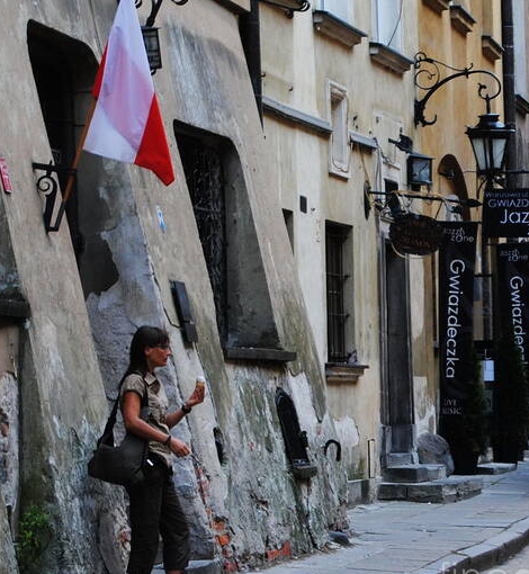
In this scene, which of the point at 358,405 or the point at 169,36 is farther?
the point at 358,405

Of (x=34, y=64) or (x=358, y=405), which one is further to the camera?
(x=358, y=405)

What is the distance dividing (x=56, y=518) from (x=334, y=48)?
9447 millimetres

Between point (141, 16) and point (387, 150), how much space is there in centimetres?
771

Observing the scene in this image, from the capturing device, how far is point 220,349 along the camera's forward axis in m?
12.4

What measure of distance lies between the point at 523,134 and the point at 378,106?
10180mm

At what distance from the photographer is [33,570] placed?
30.8ft

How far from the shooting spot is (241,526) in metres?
12.0

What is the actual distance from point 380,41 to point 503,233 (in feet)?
12.8

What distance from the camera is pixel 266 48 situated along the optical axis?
15.8 metres

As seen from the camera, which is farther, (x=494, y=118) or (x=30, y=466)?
(x=494, y=118)

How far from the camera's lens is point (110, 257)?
11.5m

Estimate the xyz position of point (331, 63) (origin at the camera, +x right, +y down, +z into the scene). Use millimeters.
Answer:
(654, -2182, 17885)

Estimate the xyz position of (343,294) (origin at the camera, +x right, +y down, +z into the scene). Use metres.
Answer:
(0.79, 0.07, 18.35)

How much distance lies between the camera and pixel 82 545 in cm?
961

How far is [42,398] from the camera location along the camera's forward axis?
9534 mm

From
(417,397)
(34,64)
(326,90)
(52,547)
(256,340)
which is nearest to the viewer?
(52,547)

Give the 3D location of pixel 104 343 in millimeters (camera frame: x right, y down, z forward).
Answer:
(-999, 354, 11409)

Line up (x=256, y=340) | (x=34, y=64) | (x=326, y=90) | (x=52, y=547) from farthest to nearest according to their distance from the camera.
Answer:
(x=326, y=90) → (x=256, y=340) → (x=34, y=64) → (x=52, y=547)

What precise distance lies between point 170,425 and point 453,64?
46.0ft

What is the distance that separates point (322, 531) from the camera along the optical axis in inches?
535

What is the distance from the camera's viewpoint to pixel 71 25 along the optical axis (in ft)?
36.7

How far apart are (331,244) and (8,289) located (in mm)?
8847
